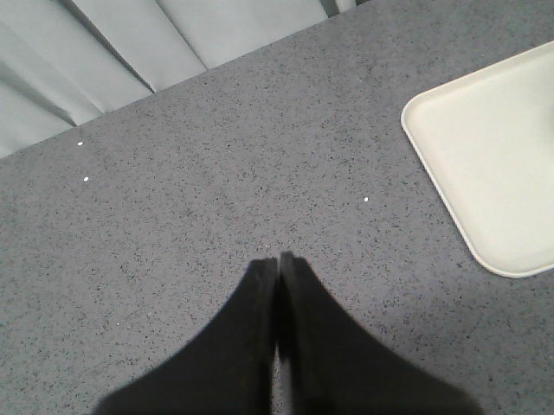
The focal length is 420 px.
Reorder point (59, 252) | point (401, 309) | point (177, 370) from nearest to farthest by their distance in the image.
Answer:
1. point (177, 370)
2. point (401, 309)
3. point (59, 252)

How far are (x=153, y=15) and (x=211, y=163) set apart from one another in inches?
7.97

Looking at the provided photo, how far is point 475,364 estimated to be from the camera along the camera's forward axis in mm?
333

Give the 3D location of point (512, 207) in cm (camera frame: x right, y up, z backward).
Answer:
(21.0, -1.8, -38.4)

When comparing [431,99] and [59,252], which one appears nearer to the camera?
[431,99]

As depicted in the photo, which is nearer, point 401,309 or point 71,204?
point 401,309

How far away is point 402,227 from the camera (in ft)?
1.342

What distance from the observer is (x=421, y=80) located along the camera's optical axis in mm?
491

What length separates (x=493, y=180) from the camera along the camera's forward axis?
0.402m

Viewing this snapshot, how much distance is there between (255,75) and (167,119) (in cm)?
14.0

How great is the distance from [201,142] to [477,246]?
1.149 ft

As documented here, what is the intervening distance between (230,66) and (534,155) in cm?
40.6

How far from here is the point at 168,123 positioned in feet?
1.970

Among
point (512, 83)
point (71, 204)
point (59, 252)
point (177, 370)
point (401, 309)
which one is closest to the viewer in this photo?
point (177, 370)

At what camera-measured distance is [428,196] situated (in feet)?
1.368

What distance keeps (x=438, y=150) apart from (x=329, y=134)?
123 millimetres

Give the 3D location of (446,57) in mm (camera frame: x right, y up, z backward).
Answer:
(196, 152, -497)

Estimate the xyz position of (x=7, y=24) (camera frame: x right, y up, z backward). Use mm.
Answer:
(-323, 196, -510)

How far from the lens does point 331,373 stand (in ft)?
0.209

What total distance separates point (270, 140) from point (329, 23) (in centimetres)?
20.3

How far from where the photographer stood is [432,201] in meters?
0.413

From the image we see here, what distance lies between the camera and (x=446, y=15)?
532 mm

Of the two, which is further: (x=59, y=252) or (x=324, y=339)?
(x=59, y=252)
